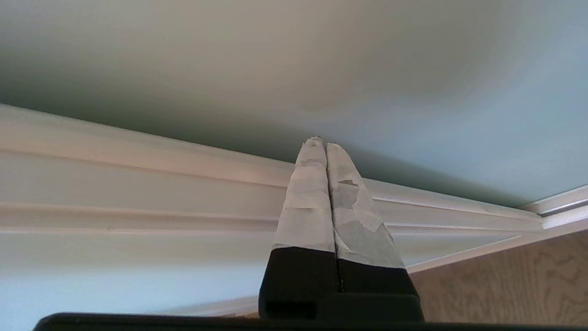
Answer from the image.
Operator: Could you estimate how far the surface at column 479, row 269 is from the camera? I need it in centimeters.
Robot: approximately 59.0 centimeters
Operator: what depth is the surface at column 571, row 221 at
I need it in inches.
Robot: approximately 17.4 inches
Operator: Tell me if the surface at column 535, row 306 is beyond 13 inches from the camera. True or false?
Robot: true
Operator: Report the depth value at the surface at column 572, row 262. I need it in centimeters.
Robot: approximately 49.6 centimeters
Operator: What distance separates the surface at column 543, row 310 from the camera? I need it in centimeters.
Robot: approximately 51.2 centimeters
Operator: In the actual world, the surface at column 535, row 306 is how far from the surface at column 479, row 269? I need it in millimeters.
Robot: approximately 100 millimeters
